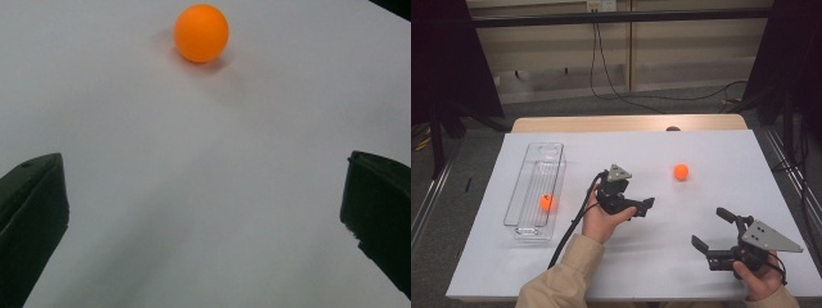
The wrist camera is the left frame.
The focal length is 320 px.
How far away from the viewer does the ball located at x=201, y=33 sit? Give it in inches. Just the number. 8.5
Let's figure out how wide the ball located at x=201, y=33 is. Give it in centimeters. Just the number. 3.9
